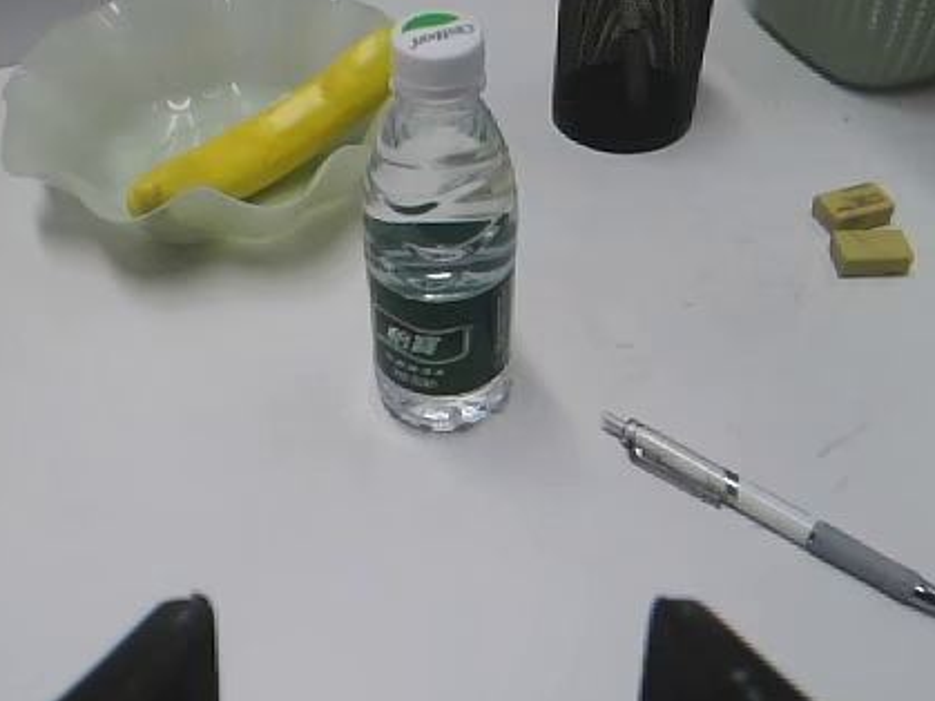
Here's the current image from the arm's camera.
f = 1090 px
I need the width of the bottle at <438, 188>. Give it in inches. It's about 2.1 inches across.
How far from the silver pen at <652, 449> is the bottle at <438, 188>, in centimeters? Just about 14.5 centimeters.
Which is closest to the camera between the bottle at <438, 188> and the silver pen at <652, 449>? The nearer one is the bottle.
